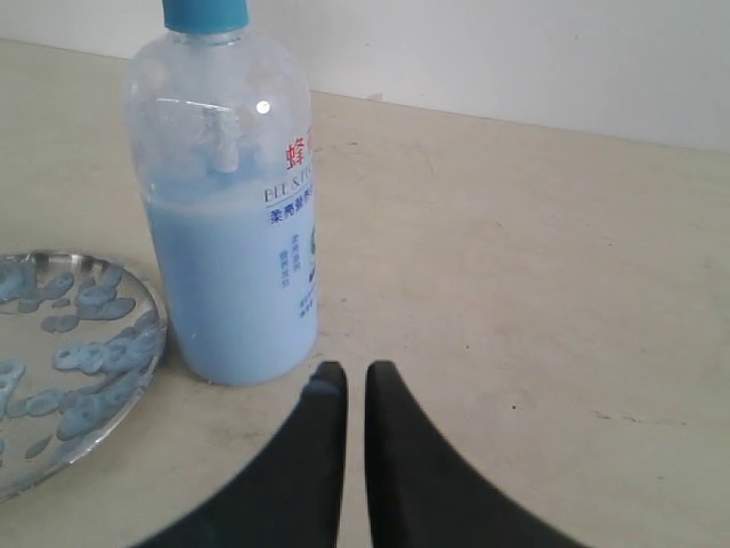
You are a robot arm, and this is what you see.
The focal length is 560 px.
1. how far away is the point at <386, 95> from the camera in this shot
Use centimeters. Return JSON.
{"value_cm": 63.8}
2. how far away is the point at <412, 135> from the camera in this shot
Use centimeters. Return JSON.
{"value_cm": 58.2}
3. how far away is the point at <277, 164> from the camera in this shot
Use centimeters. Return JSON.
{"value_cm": 25.0}
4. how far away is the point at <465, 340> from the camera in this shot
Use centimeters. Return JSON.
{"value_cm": 34.7}
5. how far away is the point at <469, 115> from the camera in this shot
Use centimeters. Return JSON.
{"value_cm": 61.9}
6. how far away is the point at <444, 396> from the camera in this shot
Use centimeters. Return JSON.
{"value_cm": 31.3}
